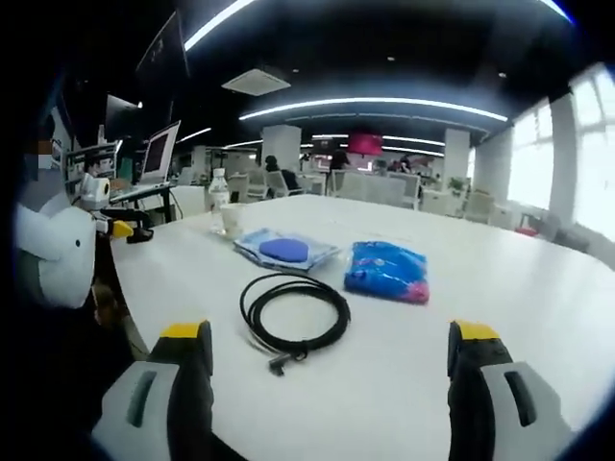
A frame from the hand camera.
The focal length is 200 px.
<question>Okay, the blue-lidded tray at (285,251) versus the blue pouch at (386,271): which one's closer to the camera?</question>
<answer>the blue pouch</answer>
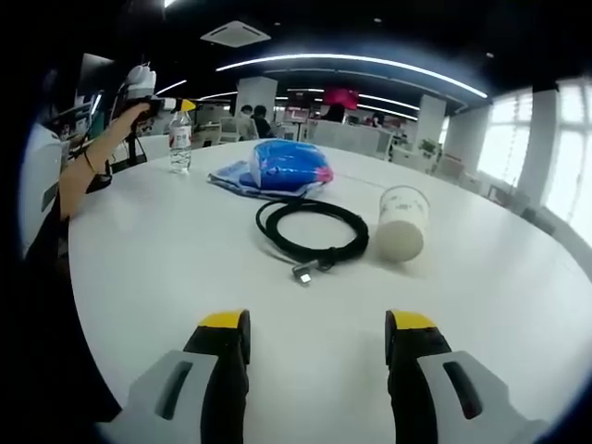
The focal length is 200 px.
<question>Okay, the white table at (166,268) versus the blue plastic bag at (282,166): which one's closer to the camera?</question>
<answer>the white table</answer>
